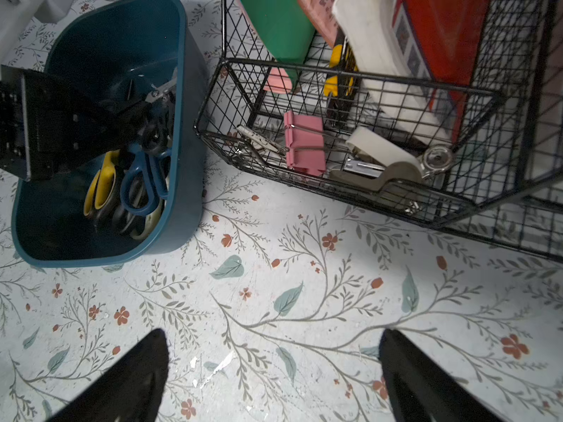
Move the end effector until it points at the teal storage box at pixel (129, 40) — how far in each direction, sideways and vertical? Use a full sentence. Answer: Centering the claw on the teal storage box means moving it 16.6 centimetres left and 12.5 centimetres up.
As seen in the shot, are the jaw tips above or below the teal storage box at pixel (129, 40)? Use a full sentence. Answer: The jaw tips appear below the teal storage box at pixel (129, 40) in the shot.
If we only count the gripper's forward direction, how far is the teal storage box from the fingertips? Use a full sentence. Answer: Measured along the approach axis, the fingertips are short of the teal storage box by 24.6 centimetres.
